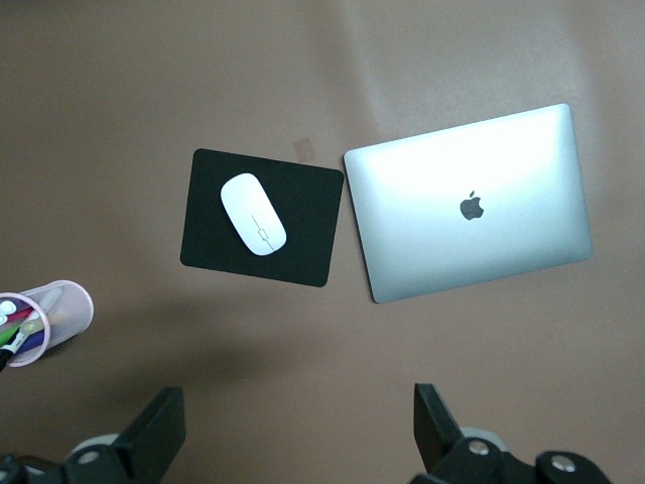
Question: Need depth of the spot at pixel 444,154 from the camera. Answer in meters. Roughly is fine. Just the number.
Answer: 0.51

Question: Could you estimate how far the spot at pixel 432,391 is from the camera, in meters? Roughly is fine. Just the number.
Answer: 0.14

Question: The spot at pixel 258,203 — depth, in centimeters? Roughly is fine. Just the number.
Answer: 51

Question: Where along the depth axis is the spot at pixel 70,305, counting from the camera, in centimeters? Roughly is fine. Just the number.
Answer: 52

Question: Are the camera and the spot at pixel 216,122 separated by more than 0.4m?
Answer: Yep

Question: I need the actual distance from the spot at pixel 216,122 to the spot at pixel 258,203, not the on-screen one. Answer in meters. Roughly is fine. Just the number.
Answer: 0.12

